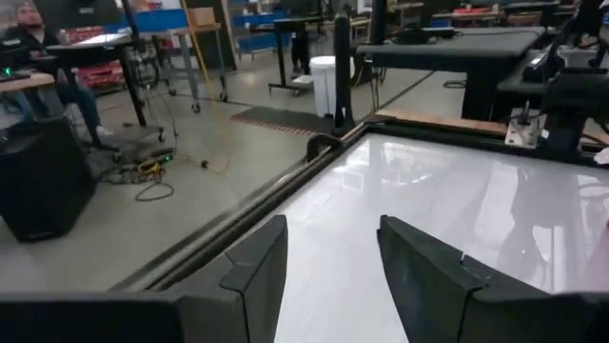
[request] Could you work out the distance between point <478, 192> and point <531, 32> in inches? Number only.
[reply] 34.3
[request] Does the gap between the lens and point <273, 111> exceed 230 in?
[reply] No.
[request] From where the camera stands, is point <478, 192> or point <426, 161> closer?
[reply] point <478, 192>
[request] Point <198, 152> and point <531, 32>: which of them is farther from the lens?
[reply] point <198, 152>
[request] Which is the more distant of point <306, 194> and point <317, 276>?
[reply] point <306, 194>
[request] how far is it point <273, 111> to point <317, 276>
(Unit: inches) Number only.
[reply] 143.0
